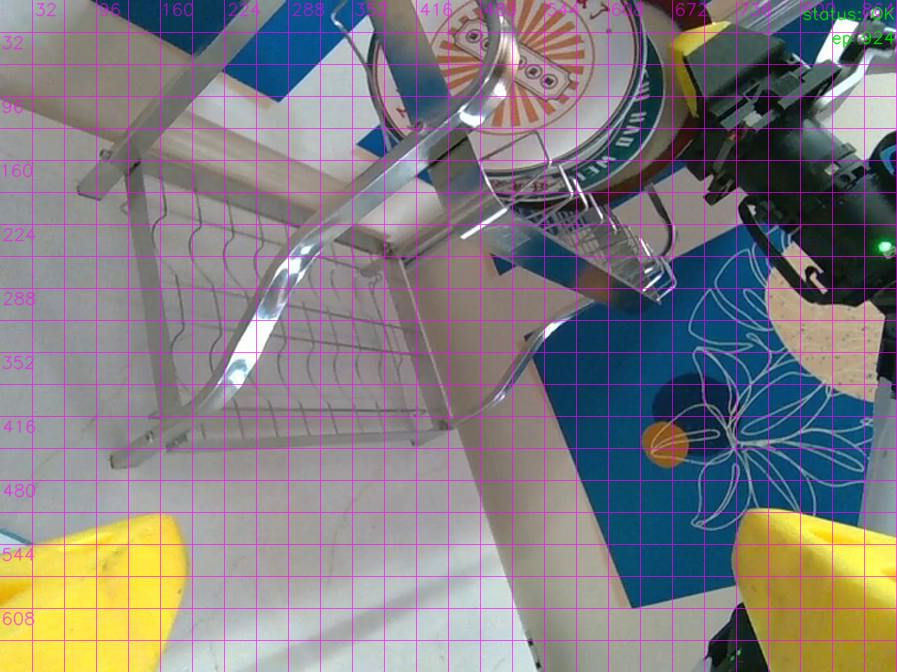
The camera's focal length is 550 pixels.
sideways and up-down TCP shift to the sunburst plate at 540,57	right 5.6 cm; up 8.0 cm
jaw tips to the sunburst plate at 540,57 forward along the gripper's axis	33.6 cm
